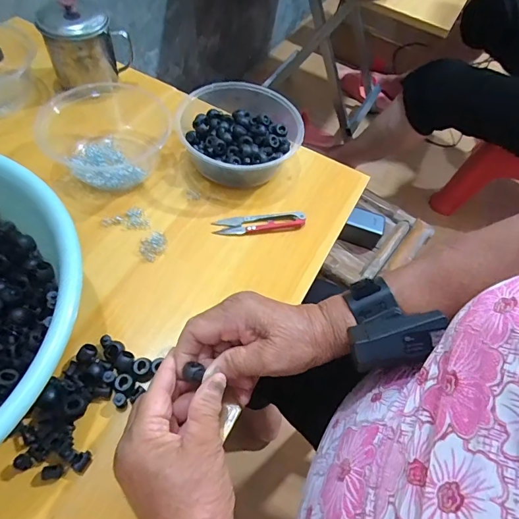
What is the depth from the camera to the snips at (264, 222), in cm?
44.4
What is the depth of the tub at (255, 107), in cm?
47.9
